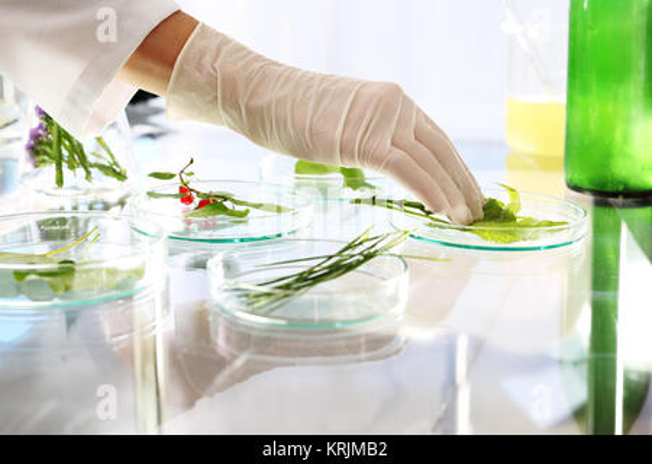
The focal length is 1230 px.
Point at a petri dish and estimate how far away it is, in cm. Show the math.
Pixel: (506, 232)
Edges: (396, 228), (586, 222)
Apparent size = sqrt((586 - 396)**2 + (228 - 222)**2) = 190 px
Actual size ~ 10.0 cm
Depth = focal length * actual size / apparent size = 1230 * 10.0 / 190 = 64.7 cm
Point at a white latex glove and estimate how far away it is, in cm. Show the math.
Pixel: (320, 118)
Edges: (176, 63), (483, 199)
Apparent size = sqrt((483 - 176)**2 + (199 - 63)**2) = 336 px
Actual size ~ 18.1 cm
Depth = focal length * actual size / apparent size = 1230 * 18.1 / 336 = 66.3 cm
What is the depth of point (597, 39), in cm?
72.8
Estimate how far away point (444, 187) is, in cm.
65.2
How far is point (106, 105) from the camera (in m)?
0.690
